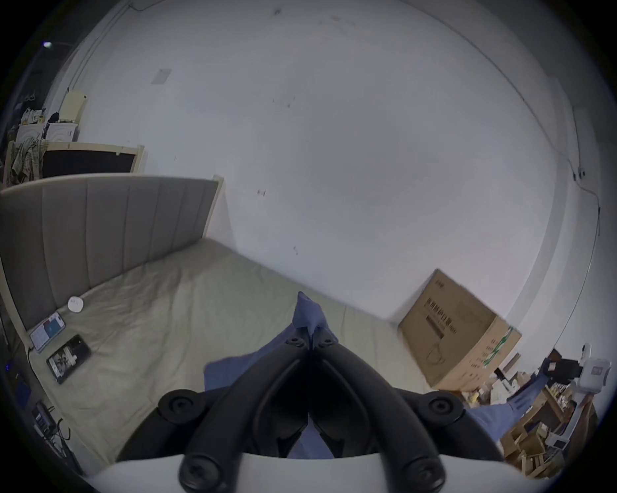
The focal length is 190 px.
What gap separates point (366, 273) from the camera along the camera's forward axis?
113.4cm

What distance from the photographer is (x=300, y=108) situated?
35.88 inches

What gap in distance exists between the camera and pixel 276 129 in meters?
0.955

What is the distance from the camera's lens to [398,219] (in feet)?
3.390

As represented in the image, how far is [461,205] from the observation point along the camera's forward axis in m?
0.947

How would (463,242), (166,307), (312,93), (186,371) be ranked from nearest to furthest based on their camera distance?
(186,371) < (166,307) < (312,93) < (463,242)

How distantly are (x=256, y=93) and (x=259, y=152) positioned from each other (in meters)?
0.417

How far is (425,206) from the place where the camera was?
990mm

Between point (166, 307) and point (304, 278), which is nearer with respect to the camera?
point (166, 307)

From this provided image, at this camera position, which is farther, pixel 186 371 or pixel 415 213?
pixel 415 213

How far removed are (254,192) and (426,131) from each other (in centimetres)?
113.0

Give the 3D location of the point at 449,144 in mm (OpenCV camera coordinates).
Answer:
(900, -657, 863)

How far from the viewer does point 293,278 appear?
1.175 m

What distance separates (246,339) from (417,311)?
111.3 centimetres

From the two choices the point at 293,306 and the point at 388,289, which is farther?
the point at 388,289

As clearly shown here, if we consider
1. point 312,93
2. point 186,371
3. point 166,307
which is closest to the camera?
point 186,371

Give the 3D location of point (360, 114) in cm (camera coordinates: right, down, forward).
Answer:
(29.6, -77.2, 89.2)

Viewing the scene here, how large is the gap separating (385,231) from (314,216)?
0.433 metres

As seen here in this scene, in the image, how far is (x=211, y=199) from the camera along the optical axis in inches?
39.68

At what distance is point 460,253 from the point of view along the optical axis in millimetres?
1027

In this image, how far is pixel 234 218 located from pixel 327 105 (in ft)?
2.933

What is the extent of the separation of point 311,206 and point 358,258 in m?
0.421

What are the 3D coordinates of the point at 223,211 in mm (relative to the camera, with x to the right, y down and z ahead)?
(-536, -219, 1104)
